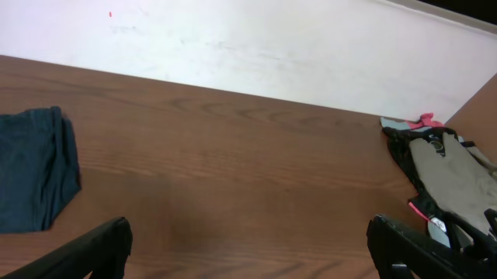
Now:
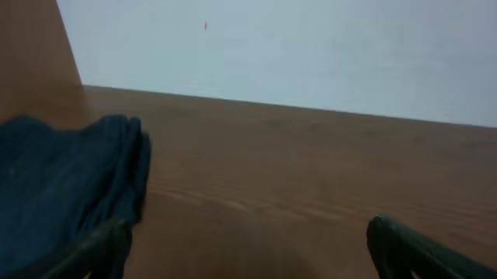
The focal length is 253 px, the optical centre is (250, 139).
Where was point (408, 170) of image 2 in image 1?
[259, 140]
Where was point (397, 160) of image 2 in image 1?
[255, 133]
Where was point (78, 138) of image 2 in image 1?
[3, 127]
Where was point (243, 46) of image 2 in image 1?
[147, 35]
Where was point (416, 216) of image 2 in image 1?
[254, 171]
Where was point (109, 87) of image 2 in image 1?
[2, 56]
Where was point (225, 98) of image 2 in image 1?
[133, 75]
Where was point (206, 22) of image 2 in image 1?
[110, 11]
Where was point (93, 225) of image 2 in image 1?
[52, 197]
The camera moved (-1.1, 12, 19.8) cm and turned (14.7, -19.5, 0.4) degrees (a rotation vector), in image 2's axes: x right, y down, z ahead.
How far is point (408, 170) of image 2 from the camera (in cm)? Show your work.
In image 1: (259, 140)
Lens distortion: small
With the camera's turn undone = (259, 140) rotated by (-14.7, 19.5, -0.4) degrees = (353, 209)
Parallax in x = 353 - 408 = -55 px
Pixels from centre = 353 - 250 = 103 px
Depth = (focal length · move right - pixels from centre · move ahead) / parallax = (253 · (-1.1) - 103 · 19.8) / (-55) = (-278.3 - 2039.4) / (-55) = -2317.7 / (-55) = 42.1 cm
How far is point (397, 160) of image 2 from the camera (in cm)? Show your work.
In image 1: (255, 133)
Lens distortion: small
With the camera's turn undone = (255, 133) rotated by (-14.7, 19.5, -0.4) degrees = (347, 201)
Parallax in x = 347 - 397 = -50 px
Pixels from centre = 347 - 250 = 97 px
Depth = (focal length · move right - pixels from centre · move ahead) / parallax = (253 · (-1.1) - 97 · 19.8) / (-50) = (-278.3 - 1920.6) / (-50) = -2198.9 / (-50) = 44.0 cm
